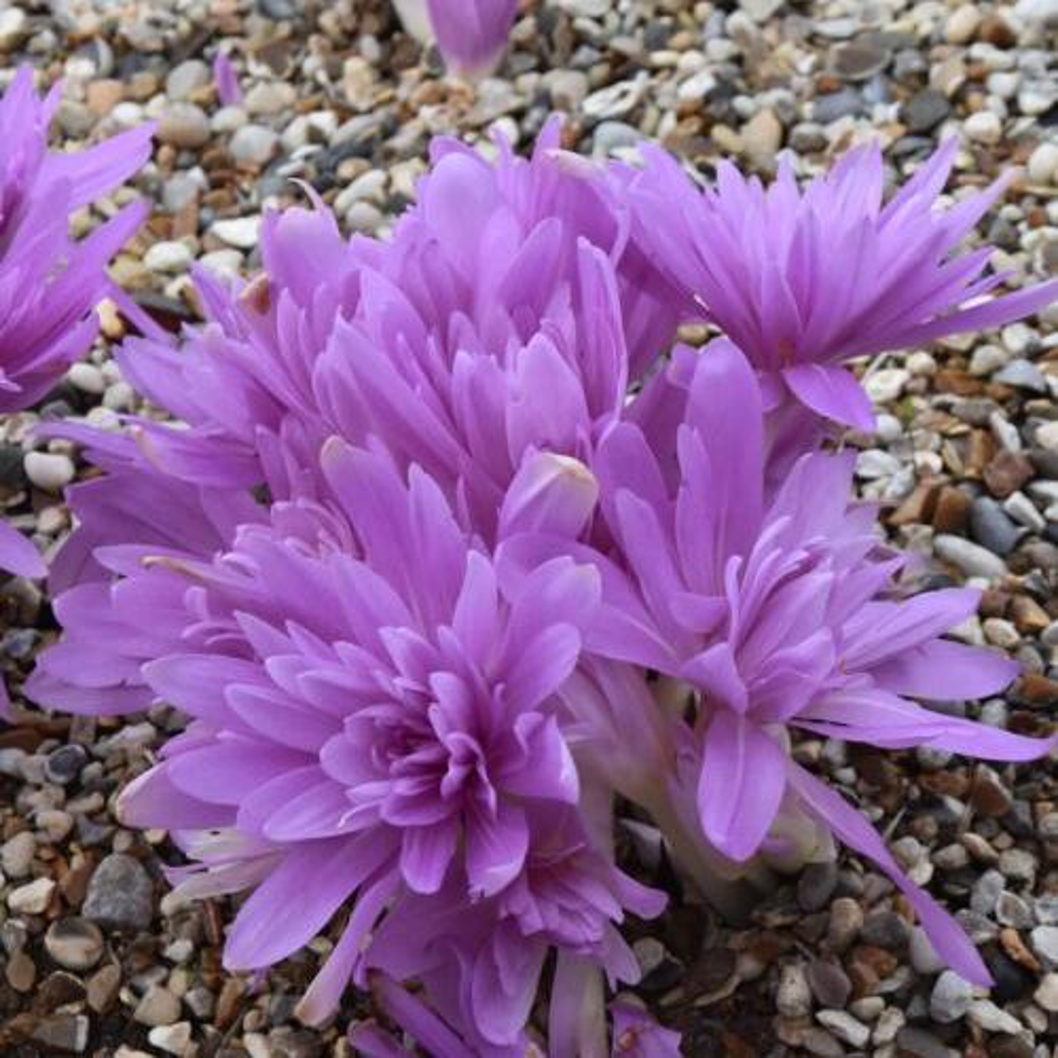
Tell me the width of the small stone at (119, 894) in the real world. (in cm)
1.4 cm
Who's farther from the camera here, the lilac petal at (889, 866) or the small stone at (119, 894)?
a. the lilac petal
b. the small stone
b. the small stone
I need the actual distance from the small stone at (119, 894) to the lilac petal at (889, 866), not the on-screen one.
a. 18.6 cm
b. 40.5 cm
a. 18.6 cm
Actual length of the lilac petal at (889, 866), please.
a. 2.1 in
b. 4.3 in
a. 2.1 in
